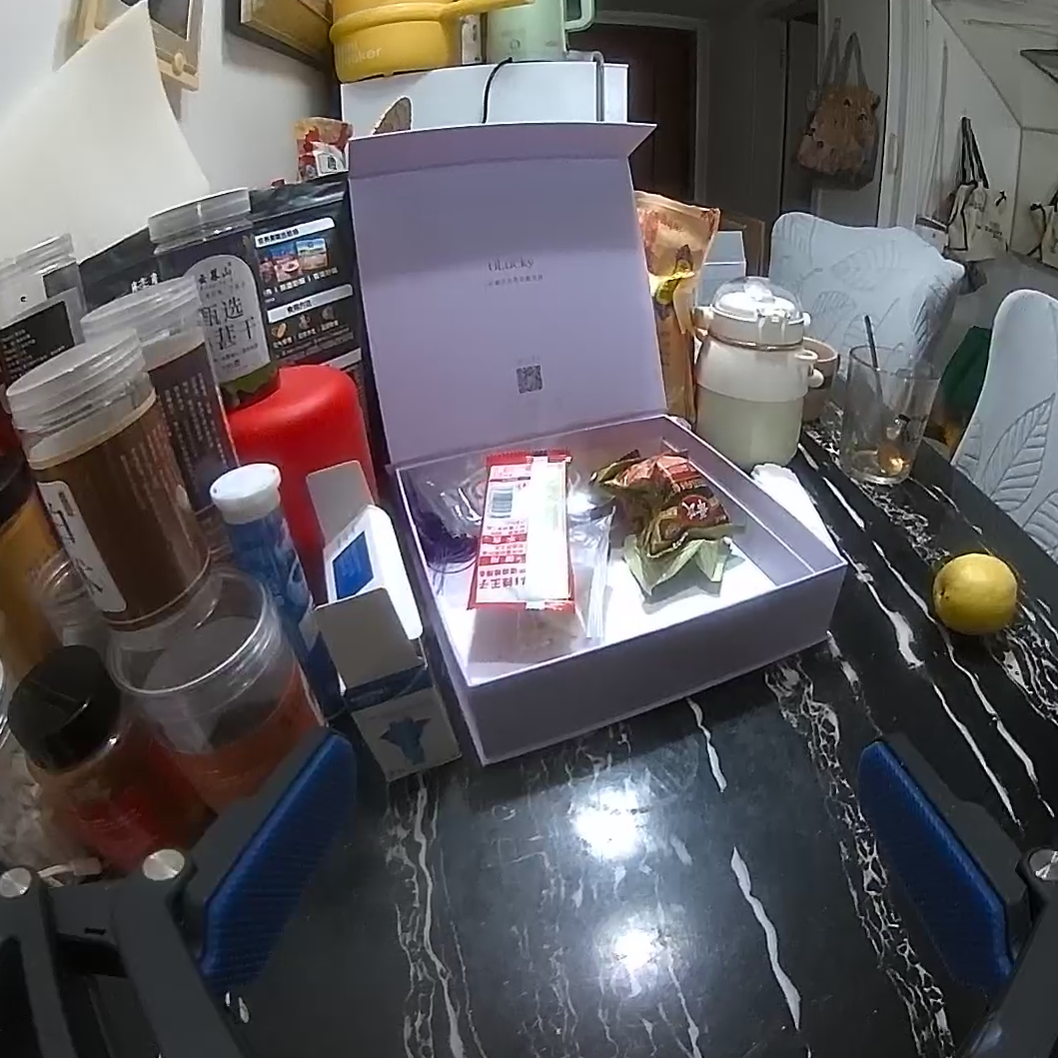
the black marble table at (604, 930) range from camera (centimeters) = 22.4
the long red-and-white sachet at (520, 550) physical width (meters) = 0.054
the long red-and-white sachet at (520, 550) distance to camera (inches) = 13.9
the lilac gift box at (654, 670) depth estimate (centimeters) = 30.6
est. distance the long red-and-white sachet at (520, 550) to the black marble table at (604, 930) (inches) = 8.3
